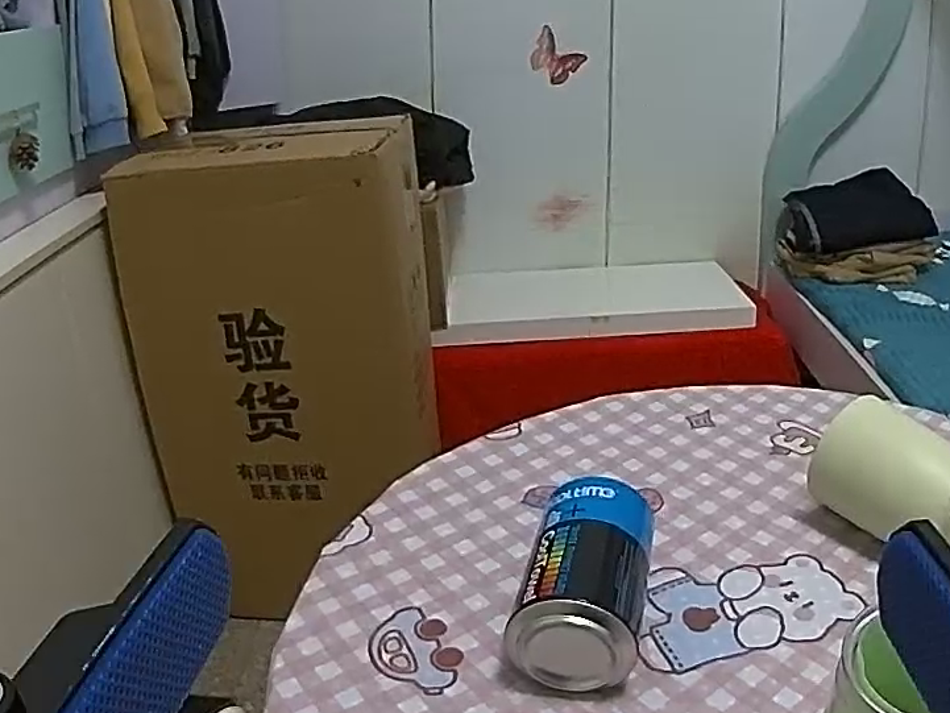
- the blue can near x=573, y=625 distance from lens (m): 0.360
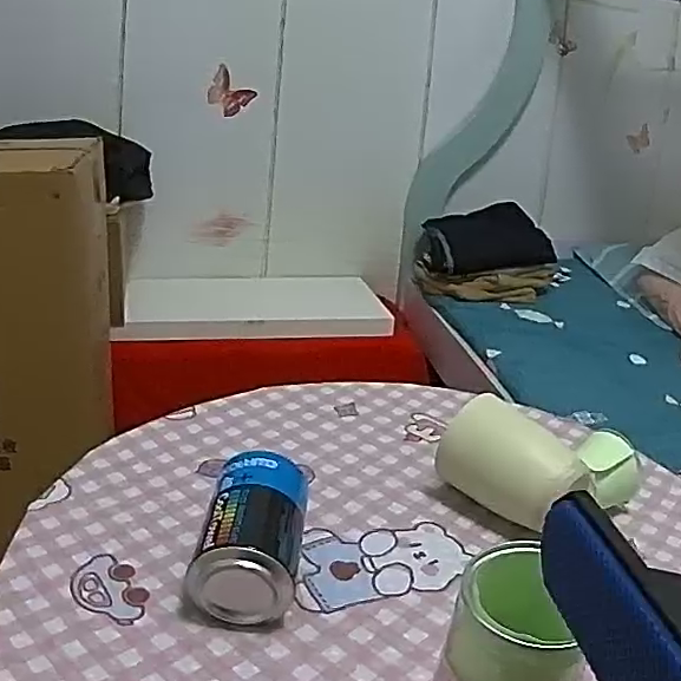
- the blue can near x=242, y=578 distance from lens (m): 0.403
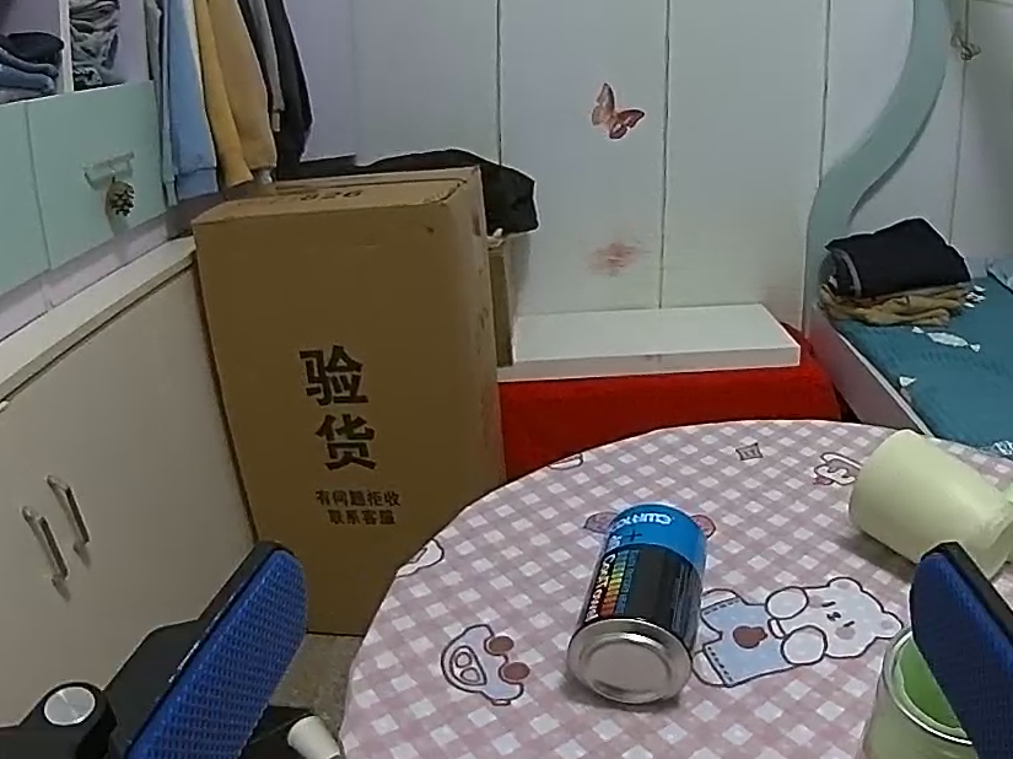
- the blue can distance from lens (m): 0.361
